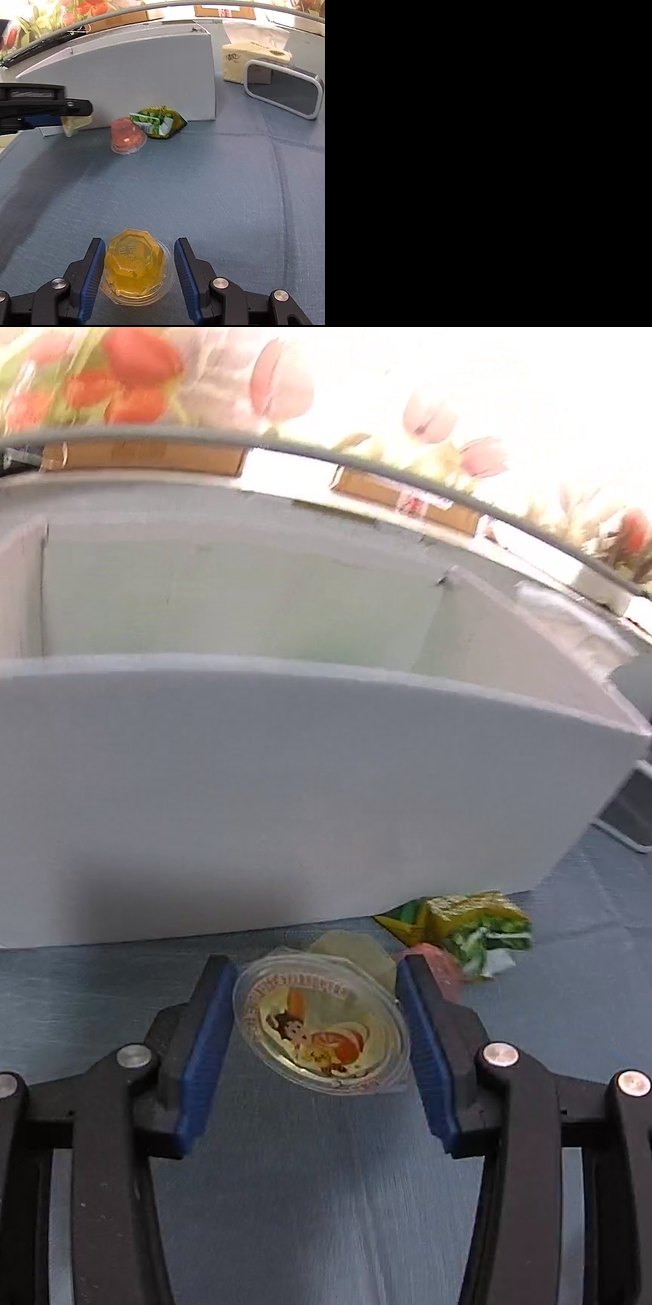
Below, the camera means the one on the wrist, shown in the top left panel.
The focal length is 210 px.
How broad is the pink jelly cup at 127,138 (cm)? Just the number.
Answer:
4.5
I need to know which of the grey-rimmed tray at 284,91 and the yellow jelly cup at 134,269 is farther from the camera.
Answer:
grey-rimmed tray
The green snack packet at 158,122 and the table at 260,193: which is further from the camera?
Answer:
green snack packet
